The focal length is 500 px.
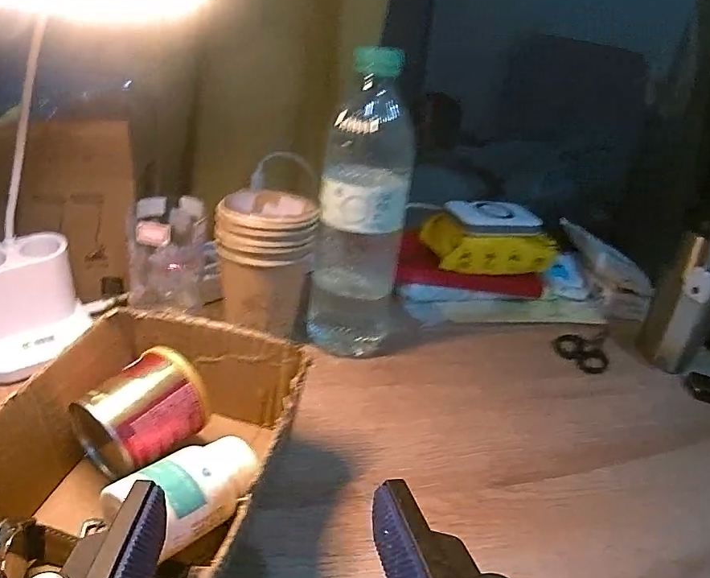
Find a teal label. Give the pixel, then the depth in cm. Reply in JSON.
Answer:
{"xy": [189, 489], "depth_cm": 19.7}

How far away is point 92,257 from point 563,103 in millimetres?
685

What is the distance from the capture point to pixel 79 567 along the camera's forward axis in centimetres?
7.0

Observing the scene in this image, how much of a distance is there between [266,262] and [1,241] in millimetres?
241

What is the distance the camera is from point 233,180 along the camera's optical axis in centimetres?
49.4

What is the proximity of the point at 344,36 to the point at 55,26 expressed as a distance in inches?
10.76

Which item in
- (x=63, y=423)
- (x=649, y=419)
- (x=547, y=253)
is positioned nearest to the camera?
(x=63, y=423)

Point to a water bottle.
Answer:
(360, 204)

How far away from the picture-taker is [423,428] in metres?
0.335

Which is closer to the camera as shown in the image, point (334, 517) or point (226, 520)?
point (226, 520)

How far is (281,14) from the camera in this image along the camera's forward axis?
42.7cm

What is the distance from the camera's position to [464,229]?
0.481 m

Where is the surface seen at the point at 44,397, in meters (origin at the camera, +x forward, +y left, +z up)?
(0.218, 0.161, -0.053)

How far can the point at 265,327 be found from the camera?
370 millimetres

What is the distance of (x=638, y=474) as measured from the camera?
12.62 inches

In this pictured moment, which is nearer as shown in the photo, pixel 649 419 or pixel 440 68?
pixel 649 419

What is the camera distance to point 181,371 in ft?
0.826

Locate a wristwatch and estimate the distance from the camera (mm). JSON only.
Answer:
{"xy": [14, 549], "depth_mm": 155}

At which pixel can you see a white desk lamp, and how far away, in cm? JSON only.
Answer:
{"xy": [18, 309], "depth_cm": 31.6}

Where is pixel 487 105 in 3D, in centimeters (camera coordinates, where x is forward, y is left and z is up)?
(64.4, -19.0, 25.7)

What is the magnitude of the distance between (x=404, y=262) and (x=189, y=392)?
29.4 centimetres
